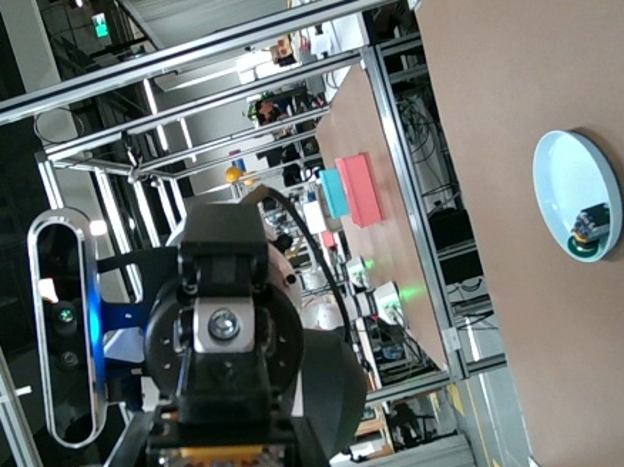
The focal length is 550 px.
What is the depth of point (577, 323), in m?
0.853
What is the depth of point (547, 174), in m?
0.799
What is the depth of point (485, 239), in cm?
116.8
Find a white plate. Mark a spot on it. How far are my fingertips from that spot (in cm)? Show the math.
Where the fingertips would meet: pixel (228, 446), depth ~ 16.4 cm
White plate: pixel (576, 180), depth ~ 73.3 cm
Ahead = object depth - fingertip depth = 73.3 - 16.4 = 56.9 cm
Right of the fingertips ~ 42.8 cm
Down from the fingertips ~ -14.8 cm
Total distance = sqrt(ahead**2 + right**2 + down**2) = sqrt(56.9**2 + 42.8**2 + (-14.8)**2) = 72.7 cm
